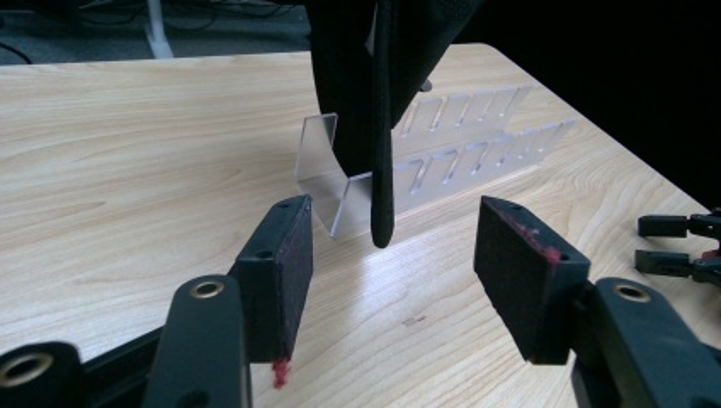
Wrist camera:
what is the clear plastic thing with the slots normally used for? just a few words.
holding or organizing items

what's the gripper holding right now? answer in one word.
nothing

How much distance separates the camera from point (x=123, y=167) (m)? Reply in plain English.
Estimated at 0.282 meters.

How far away from the viewer does the narrow black strap at (x=383, y=170) sit (m)? Reply in plain English.
Depth: 0.167 meters.

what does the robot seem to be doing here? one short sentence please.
it seems to be reaching toward the black fabric item and the clear slotted holder on the table.

